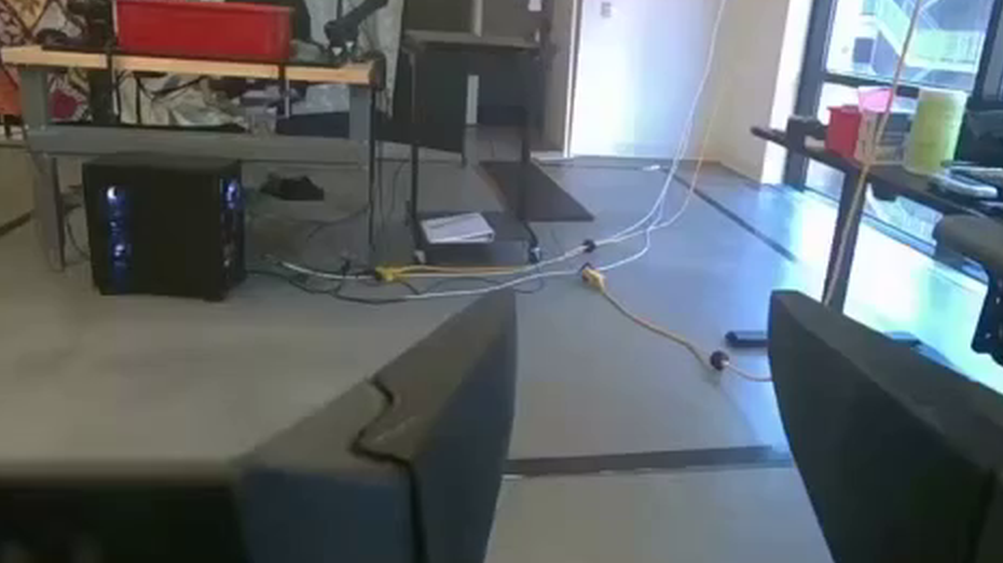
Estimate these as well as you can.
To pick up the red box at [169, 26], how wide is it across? Around 0.19 m across.
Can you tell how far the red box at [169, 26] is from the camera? Approximately 2.50 m.
